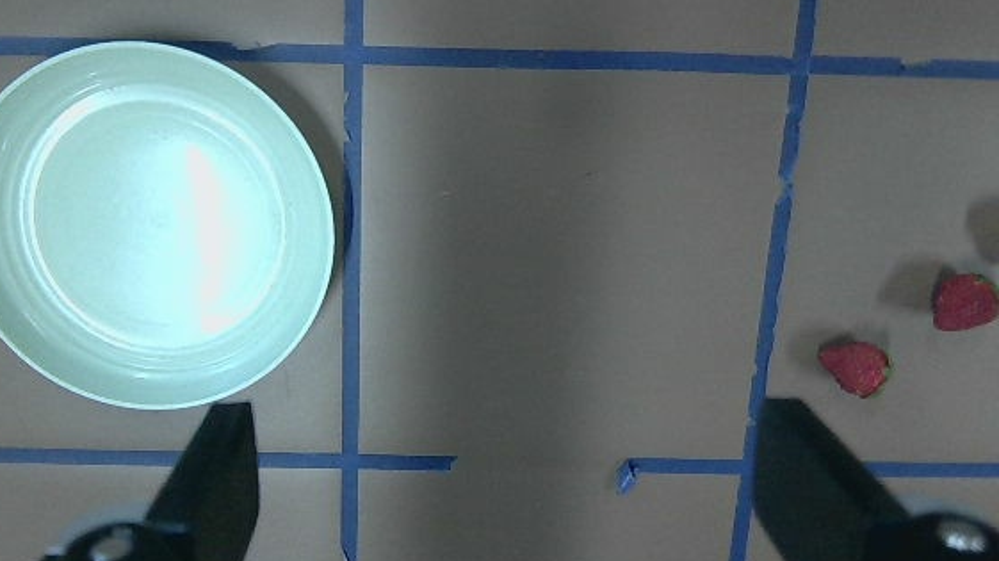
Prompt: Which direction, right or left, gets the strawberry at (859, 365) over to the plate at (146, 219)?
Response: left

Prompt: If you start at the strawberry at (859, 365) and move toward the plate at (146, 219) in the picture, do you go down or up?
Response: up

